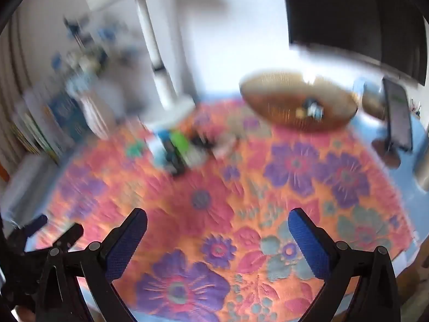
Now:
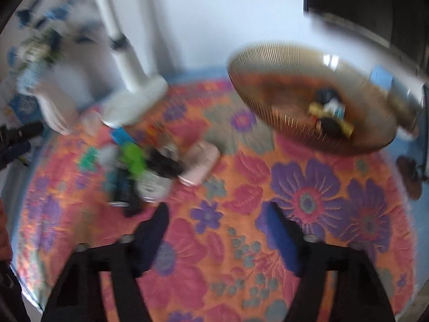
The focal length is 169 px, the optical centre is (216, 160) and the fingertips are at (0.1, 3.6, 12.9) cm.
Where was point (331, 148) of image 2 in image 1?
[312, 131]
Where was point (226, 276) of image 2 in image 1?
[247, 206]
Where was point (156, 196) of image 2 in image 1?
[196, 165]
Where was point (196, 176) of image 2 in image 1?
[223, 150]
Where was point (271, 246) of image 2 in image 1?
[275, 187]
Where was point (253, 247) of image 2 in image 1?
[263, 188]
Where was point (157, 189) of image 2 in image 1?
[196, 161]
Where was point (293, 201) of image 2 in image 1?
[286, 163]
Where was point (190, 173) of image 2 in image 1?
[219, 149]
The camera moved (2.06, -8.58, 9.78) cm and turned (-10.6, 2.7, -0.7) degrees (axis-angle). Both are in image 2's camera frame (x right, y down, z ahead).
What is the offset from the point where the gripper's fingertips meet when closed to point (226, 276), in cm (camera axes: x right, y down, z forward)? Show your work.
Match in image 1: (247, 206)
Lens distortion: too large to triangulate
Depth ≈ 12.9 cm
Right of the camera ≈ 1.0 cm
Down from the camera ≈ 10.7 cm
Offset = (right, down, depth) - fingertips = (1.0, 10.7, 12.9) - (0.1, 3.6, 12.9) = (0.9, 7.1, 0.0) cm
If I closed now, would that point be between the fingertips? no
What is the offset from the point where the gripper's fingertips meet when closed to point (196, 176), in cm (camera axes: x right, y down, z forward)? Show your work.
Match in image 1: (223, 150)
Lens distortion: small
With the camera's turn undone = (223, 150) rotated by (10.6, -2.7, 0.7) degrees = (215, 118)
Shift in y = 118 - 176 = -58 px
Pixels from centre = 118 - 160 = -42 px
Depth = (focal length * move down - pixels from centre * move ahead) / shift = (169 * (-8.58) - (-42) * 9.78) / (-58) = (-1450.02 - (-410.76)) / (-58) = -1039.26 / (-58) = 17.9 cm
Right of the camera = (x - centre x) * depth / focal length = (196 - 216) * 17.9 / 169 = -2.1 cm
Down from the camera = (y - centre y) * depth / focal length = (176 - 160) * 17.9 / 169 = 1.7 cm
Offset = (right, down, depth) - fingertips = (-2.1, 1.7, 17.9) - (0.1, 3.6, 12.9) = (-2.2, -1.9, 5.0) cm
If I closed now, would that point be between the fingertips? no
